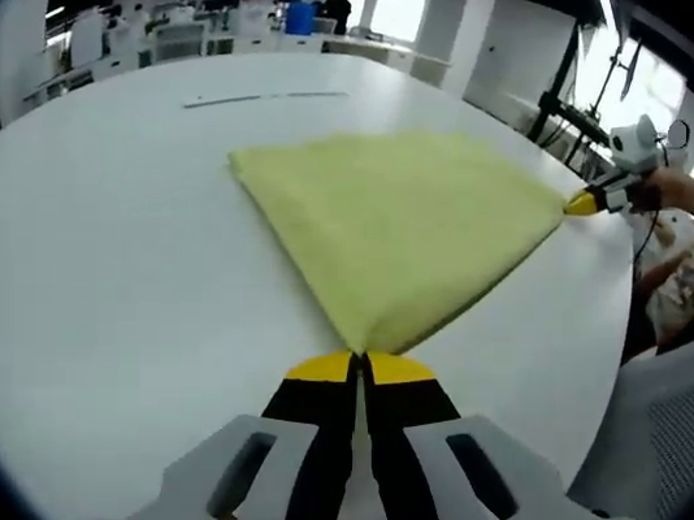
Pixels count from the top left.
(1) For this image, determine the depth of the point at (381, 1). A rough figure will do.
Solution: 397 cm or so.
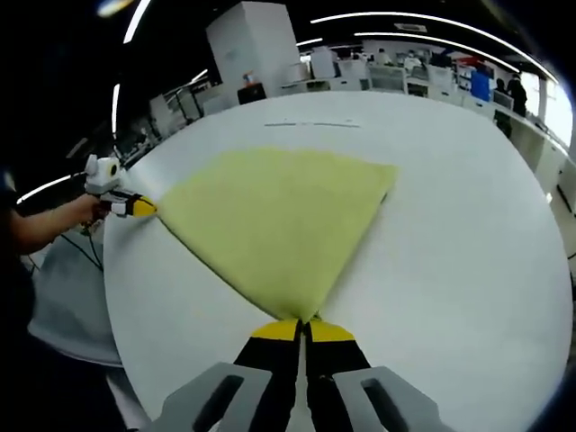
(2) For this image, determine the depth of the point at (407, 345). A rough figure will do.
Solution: 10 cm or so.
